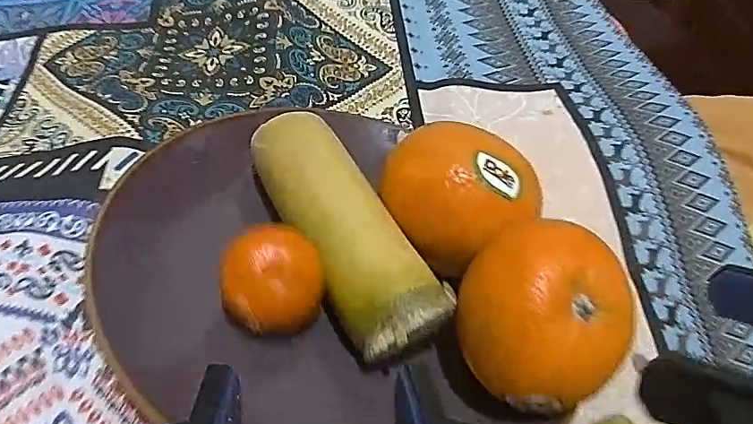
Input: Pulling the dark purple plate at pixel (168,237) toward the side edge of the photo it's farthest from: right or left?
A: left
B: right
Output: B
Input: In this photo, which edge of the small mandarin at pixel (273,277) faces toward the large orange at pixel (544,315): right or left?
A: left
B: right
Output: B
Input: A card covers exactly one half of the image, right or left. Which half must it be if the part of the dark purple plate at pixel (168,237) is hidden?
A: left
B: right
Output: A
